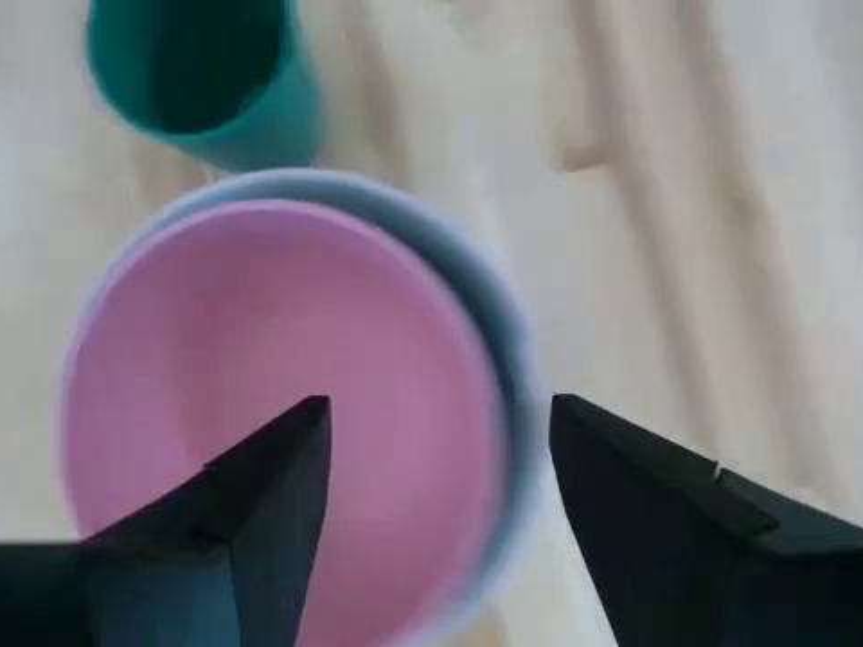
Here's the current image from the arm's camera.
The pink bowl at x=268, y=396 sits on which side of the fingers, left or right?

left

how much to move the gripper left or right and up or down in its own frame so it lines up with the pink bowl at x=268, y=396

63 mm to the left, 62 mm down

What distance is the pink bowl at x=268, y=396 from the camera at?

about 251 mm

